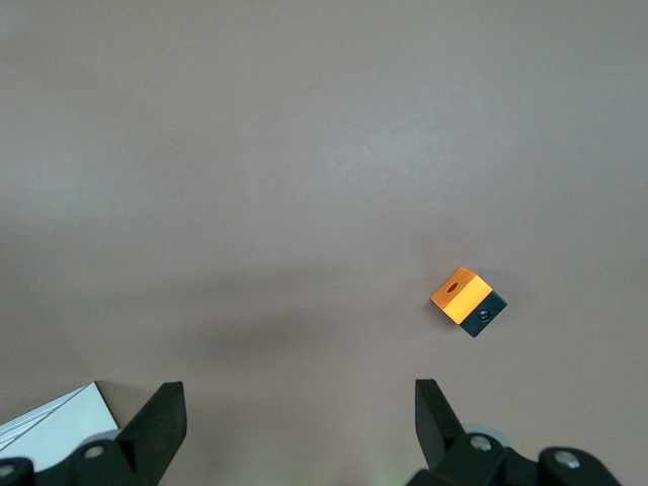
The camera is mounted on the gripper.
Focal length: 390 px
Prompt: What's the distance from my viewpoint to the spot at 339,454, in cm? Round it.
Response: around 68 centimeters

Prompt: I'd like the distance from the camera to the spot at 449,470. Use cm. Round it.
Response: around 9 centimeters

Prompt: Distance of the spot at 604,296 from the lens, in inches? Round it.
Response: around 25 inches

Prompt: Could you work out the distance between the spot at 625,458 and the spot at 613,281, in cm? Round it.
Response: around 31 centimeters

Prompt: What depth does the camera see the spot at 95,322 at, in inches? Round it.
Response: around 26 inches

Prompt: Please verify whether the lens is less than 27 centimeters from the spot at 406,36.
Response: no

